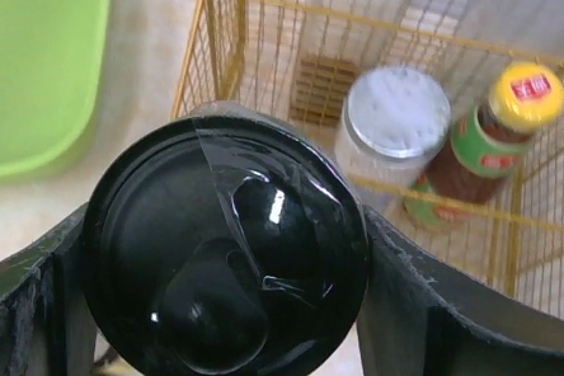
Considering only the vertical axis of the image, is the basket at (527, 244) down or up from the silver-lidded jar?
Answer:
down
Is the silver-lidded jar narrow enough for the jaws at an opening of 3.2 centimeters?
Answer:
no
The silver-lidded jar is where the basket at (527, 244) has to end up. Which way does it move, left or right?
Answer:
left
